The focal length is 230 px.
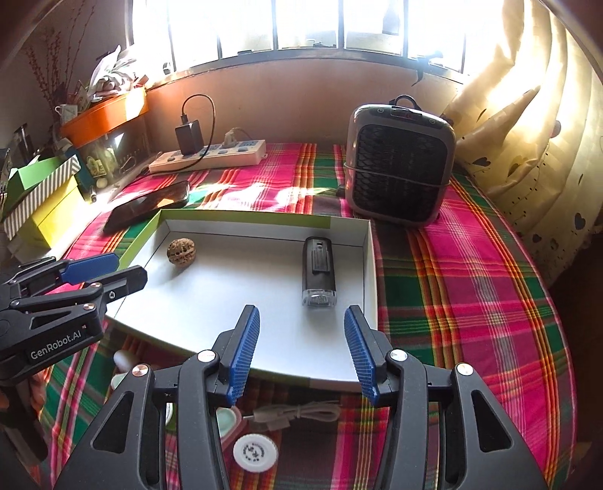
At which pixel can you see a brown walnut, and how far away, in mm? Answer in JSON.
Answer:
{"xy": [180, 253], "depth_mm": 207}

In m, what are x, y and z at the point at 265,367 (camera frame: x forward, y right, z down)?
(0.153, -0.025, 0.084)

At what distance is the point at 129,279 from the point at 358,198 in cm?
23.3

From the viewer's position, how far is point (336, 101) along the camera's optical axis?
1.367ft

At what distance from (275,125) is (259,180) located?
0.23 meters

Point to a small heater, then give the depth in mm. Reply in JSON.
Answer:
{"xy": [400, 166], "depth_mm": 207}

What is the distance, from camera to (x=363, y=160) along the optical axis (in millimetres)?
220

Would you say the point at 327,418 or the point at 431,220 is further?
the point at 431,220

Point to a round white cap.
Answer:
(255, 452)

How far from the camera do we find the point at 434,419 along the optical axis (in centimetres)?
11.4

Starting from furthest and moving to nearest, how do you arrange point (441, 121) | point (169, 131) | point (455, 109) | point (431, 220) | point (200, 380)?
point (169, 131) > point (455, 109) > point (431, 220) > point (441, 121) > point (200, 380)

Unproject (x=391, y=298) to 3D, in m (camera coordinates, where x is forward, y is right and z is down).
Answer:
(0.192, 0.081, 0.040)

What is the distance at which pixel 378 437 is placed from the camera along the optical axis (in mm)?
112

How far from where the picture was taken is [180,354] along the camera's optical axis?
14.8 cm

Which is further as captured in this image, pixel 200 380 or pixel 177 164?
pixel 177 164

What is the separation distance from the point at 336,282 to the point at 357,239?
0.05m

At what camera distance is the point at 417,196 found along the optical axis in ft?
0.71

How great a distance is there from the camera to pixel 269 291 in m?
0.20

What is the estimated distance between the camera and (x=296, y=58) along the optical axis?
1.187 ft

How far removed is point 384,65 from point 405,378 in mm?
520

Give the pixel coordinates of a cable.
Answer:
(298, 413)
